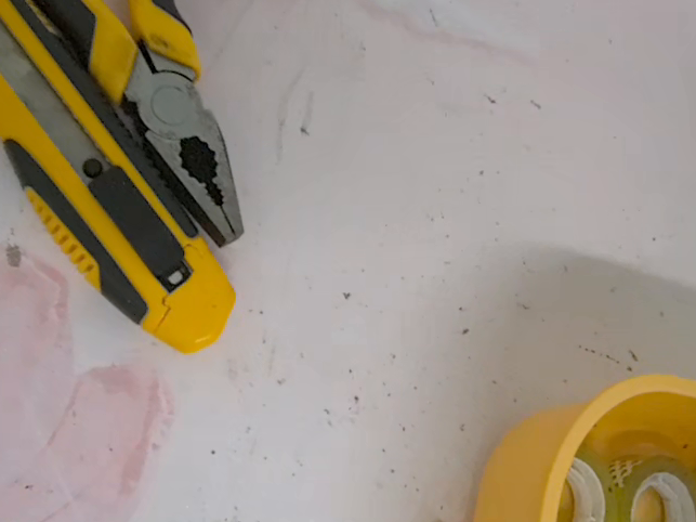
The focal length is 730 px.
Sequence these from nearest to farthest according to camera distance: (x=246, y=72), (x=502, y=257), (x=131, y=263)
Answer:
(x=131, y=263), (x=246, y=72), (x=502, y=257)

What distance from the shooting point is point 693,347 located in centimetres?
32.4

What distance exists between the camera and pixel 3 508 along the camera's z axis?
223mm

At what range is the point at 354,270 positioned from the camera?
0.273 m

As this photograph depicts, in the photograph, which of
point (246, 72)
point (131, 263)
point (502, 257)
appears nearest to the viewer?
point (131, 263)

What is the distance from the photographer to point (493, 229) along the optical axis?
0.974 feet

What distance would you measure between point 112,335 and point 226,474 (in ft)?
0.185

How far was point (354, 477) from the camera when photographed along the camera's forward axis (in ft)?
0.853

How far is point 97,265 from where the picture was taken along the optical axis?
0.228m

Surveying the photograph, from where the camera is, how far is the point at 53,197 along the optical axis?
0.227 metres

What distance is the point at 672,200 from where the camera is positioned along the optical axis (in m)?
0.333

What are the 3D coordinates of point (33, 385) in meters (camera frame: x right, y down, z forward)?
(-0.094, 0.036, 0.231)

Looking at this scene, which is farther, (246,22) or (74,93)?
(246,22)

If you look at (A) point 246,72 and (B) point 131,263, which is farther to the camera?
(A) point 246,72

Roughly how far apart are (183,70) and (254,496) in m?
0.133

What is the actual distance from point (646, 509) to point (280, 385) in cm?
16.6

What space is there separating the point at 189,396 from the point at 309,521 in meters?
0.058

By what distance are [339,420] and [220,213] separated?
80mm

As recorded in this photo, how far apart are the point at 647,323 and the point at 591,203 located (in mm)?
57

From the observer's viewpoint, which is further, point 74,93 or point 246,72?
point 246,72

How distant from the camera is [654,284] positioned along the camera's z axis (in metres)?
0.322

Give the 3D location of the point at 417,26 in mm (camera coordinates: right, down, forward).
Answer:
(30, -87, 300)

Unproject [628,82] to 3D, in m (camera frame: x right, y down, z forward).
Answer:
(0.132, -0.077, 0.335)
